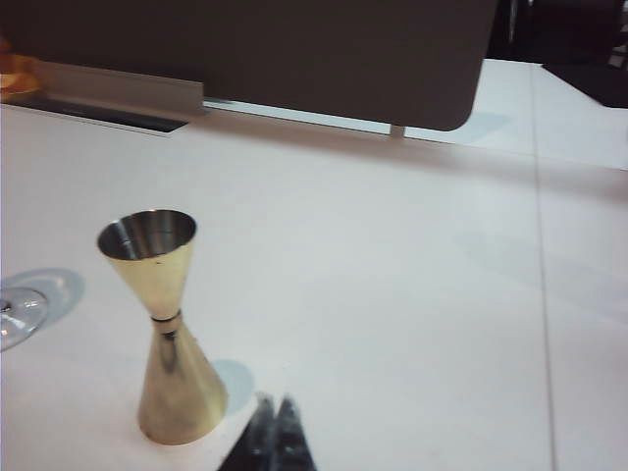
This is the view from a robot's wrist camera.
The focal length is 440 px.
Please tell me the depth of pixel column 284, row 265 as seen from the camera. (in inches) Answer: 15.6 in.
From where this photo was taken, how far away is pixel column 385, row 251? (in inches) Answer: 16.5 in.
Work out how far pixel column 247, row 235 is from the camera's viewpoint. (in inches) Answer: 17.2 in.
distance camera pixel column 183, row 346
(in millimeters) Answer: 240 mm.
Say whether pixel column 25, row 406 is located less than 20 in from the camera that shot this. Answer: Yes.
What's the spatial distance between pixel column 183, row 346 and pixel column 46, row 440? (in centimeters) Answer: 9.7 cm.
